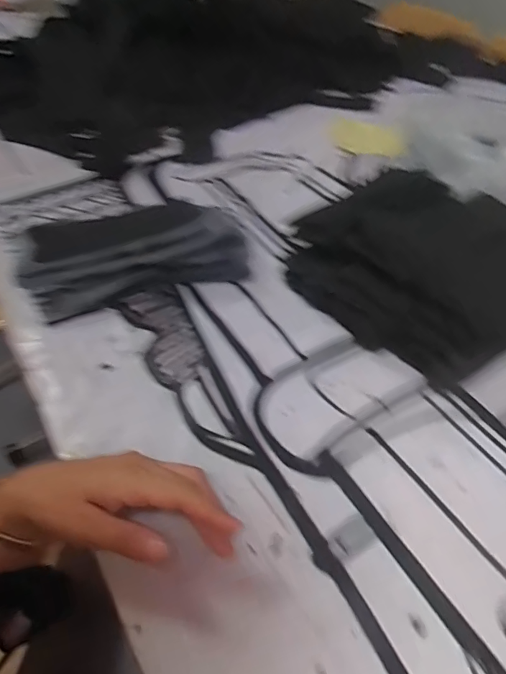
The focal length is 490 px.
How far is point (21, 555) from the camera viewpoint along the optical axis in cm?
37.8

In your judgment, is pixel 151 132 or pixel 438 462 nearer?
pixel 438 462

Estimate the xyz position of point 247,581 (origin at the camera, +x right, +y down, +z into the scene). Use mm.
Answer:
(-4, 173, 345)

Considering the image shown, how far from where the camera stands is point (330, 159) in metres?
0.890

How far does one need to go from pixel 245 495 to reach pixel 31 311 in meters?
0.332

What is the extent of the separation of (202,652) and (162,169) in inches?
28.37

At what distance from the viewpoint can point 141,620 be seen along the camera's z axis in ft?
1.078

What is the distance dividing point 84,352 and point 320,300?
26.3 centimetres

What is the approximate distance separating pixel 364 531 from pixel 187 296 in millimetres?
330

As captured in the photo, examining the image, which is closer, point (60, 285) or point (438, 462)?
point (438, 462)

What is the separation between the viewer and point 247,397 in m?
0.466

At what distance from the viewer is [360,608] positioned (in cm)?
33.6

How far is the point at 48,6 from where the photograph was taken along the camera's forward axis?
1.670m

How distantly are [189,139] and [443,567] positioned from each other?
32.02 inches

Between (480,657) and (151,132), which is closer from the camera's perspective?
(480,657)

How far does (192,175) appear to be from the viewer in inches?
32.47

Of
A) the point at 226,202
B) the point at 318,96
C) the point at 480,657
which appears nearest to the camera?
the point at 480,657

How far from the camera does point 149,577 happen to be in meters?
0.346

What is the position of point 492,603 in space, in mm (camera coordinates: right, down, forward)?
(166, 185, 338)

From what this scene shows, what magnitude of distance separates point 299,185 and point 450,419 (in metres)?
0.460

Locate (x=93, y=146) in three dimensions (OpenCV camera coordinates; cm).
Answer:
(-31.4, -37.5, 95.6)

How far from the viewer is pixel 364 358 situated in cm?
50.0

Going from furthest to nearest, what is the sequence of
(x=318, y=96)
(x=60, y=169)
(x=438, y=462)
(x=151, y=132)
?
(x=318, y=96), (x=151, y=132), (x=60, y=169), (x=438, y=462)
